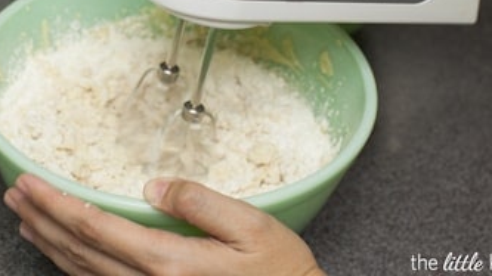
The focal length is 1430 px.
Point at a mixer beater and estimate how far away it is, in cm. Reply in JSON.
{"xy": [179, 114], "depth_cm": 83.0}
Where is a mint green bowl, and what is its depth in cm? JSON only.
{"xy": [126, 0], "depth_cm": 88.6}
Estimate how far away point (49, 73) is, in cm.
85.6
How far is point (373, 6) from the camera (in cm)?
75.4
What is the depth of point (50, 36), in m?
0.863
